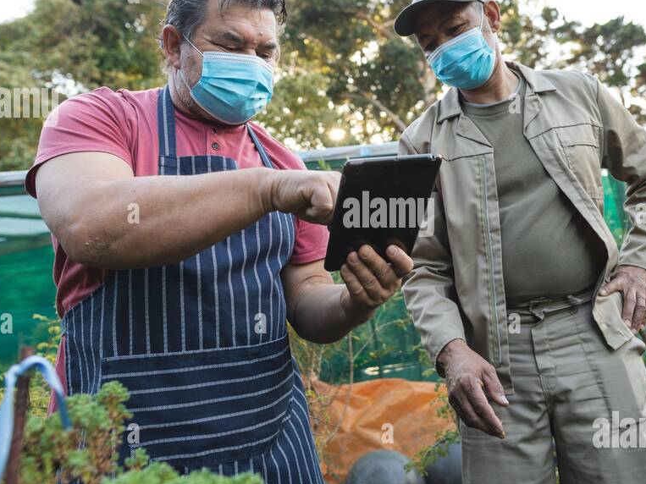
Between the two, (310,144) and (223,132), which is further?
(310,144)

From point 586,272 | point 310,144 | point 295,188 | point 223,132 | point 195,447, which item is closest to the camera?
point 295,188

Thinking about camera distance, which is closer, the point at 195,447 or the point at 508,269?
the point at 195,447

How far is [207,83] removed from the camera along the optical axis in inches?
71.1

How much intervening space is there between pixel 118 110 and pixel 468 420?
4.74 feet

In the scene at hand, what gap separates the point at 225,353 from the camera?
5.41 feet

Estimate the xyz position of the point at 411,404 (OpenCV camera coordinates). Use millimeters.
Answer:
(765, 1400, 5552)

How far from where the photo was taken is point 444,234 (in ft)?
8.49

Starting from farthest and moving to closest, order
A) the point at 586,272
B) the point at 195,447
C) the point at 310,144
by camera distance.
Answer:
the point at 310,144 → the point at 586,272 → the point at 195,447

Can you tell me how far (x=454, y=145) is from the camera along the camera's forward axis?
253 cm

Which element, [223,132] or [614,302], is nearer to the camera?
[223,132]

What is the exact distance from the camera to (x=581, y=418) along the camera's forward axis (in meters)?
2.25

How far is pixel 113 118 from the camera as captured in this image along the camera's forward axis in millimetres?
1663

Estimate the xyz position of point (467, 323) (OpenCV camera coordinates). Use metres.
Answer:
(0.55, 0.31, 2.46)

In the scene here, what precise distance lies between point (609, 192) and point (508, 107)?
4.38 m

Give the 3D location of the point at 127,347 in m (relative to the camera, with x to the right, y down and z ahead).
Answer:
(-0.46, 0.25, 1.59)

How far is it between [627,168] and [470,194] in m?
0.71

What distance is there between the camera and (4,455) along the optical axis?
2.18ft

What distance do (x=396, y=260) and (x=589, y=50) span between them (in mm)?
22237

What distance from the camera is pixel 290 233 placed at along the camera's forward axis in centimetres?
191

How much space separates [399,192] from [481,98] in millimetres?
1559

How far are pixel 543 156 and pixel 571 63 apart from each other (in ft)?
68.8

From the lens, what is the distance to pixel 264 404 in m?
1.71
